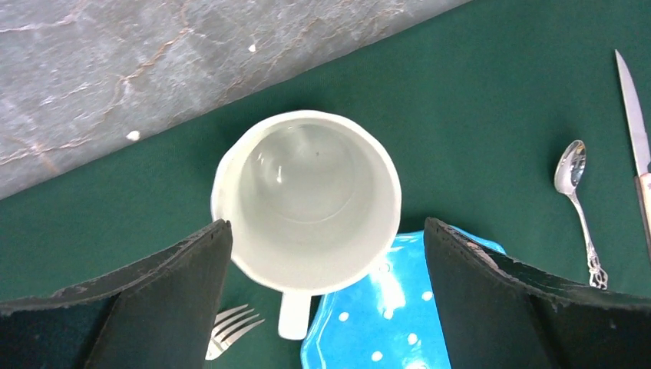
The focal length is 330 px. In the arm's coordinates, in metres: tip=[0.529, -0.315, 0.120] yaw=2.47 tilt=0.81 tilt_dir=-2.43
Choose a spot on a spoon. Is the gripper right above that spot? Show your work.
Spoon: at (570, 168)
Spot straight below the gripper: (302, 200)
Offset right in the image ≈ 0.227 m
Offset up in the image ≈ 0.020 m
Image right, in the arm's axes = (cos(yaw), sin(yaw)) = (cos(2.47), sin(2.47)) = (-0.783, 0.622)
Image up, in the arm's axes = (-sin(yaw), cos(yaw)) = (-0.622, -0.783)
Move = offset right × image right + offset up × image up = 0.227 × (-0.783, 0.622) + 0.020 × (-0.622, -0.783) = (-0.190, 0.126) m
Goal = tip + move = (0.529, -0.315) + (-0.190, 0.126) = (0.339, -0.189) m
Length of the move = √((-0.190)² + 0.126²) = 0.228 m
Lined up (within 0.02 m)? 0.228 ≥ 0.02, so no
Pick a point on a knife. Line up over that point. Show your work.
Knife: at (631, 103)
Spot straight below the gripper: (302, 200)
Offset right in the image ≈ 0.301 m
Offset up in the image ≈ 0.078 m
Image right, in the arm's axes = (cos(yaw), sin(yaw)) = (cos(2.47), sin(2.47)) = (-0.783, 0.622)
Image up, in the arm's axes = (-sin(yaw), cos(yaw)) = (-0.622, -0.783)
Move = offset right × image right + offset up × image up = 0.301 × (-0.783, 0.622) + 0.078 × (-0.622, -0.783) = (-0.284, 0.126) m
Goal = tip + move = (0.529, -0.315) + (-0.284, 0.126) = (0.245, -0.189) m
Length of the move = √((-0.284)² + 0.126²) = 0.311 m
Lined up before the move (within 0.02 m)? 0.311 ≥ 0.02, so no
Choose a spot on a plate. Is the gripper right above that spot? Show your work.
Plate: at (376, 326)
Spot straight below the gripper: (302, 200)
Offset right in the image ≈ 0.059 m
Offset up in the image ≈ -0.103 m
Image right, in the arm's axes = (cos(yaw), sin(yaw)) = (cos(2.47), sin(2.47)) = (-0.783, 0.622)
Image up, in the arm's axes = (-sin(yaw), cos(yaw)) = (-0.622, -0.783)
Move = offset right × image right + offset up × image up = 0.059 × (-0.783, 0.622) + (-0.103) × (-0.622, -0.783) = (0.018, 0.117) m
Goal = tip + move = (0.529, -0.315) + (0.018, 0.117) = (0.547, -0.198) m
Length of the move = √(0.018² + 0.117²) = 0.118 m
Lined up (within 0.02 m)? 0.118 ≥ 0.02, so no
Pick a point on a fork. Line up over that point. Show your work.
Fork: at (229, 330)
Spot straight below the gripper: (302, 200)
Offset right in the image ≈ -0.054 m
Offset up in the image ≈ -0.097 m
Image right, in the arm's axes = (cos(yaw), sin(yaw)) = (cos(2.47), sin(2.47)) = (-0.783, 0.622)
Image up, in the arm's axes = (-sin(yaw), cos(yaw)) = (-0.622, -0.783)
Move = offset right × image right + offset up × image up = -0.054 × (-0.783, 0.622) + (-0.097) × (-0.622, -0.783) = (0.103, 0.042) m
Goal = tip + move = (0.529, -0.315) + (0.103, 0.042) = (0.632, -0.273) m
Length of the move = √(0.103² + 0.042²) = 0.111 m
Lined up before the move (within 0.02 m)? 0.111 ≥ 0.02, so no
